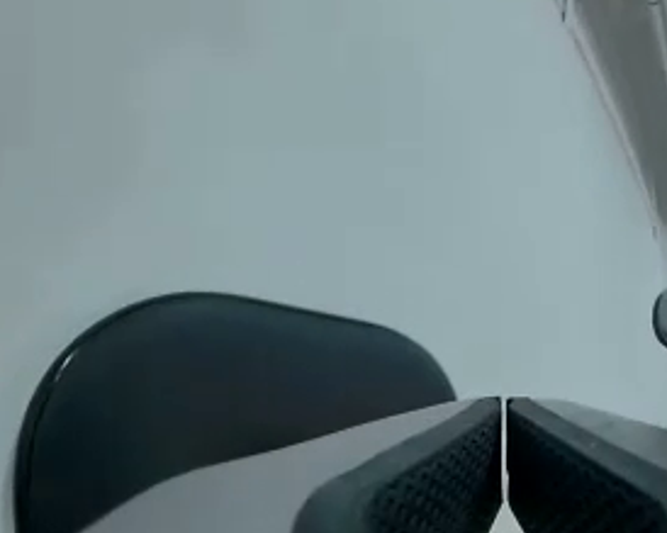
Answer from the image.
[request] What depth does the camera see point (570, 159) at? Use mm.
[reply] 845
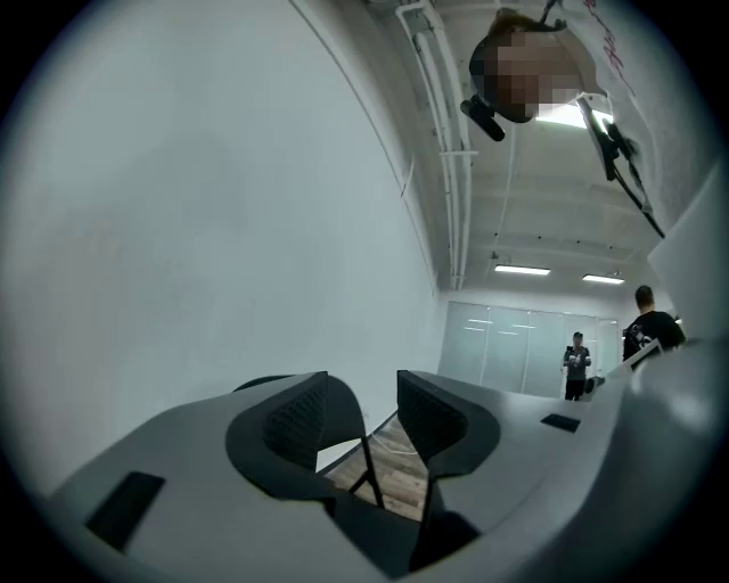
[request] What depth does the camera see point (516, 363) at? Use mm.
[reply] 2784
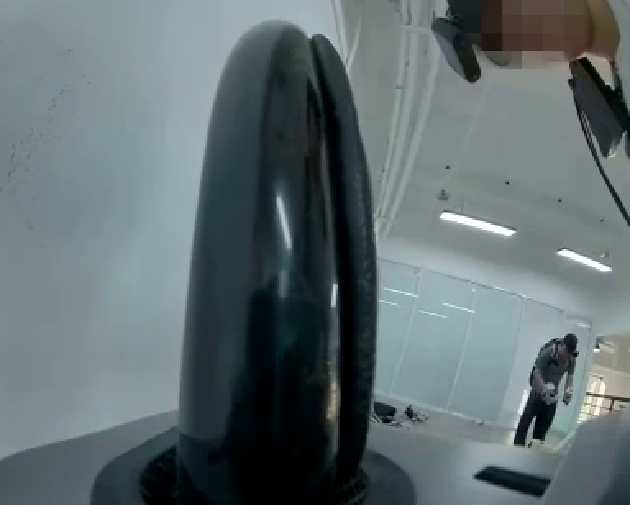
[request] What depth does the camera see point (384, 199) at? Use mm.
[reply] 3244
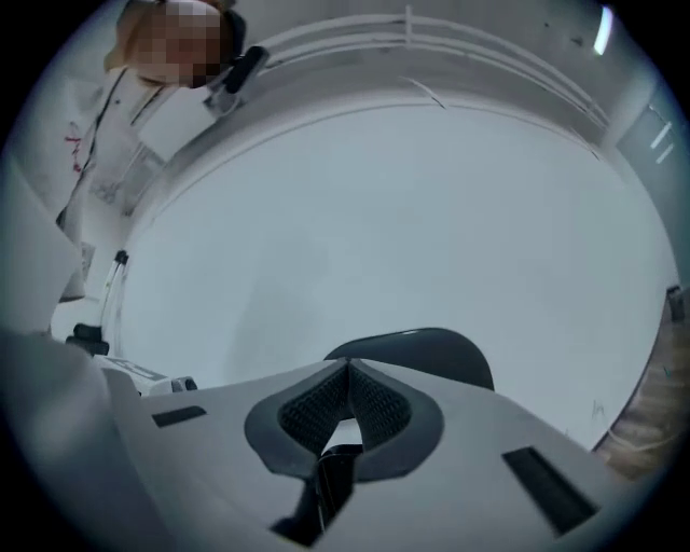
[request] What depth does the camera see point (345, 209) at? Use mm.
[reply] 496
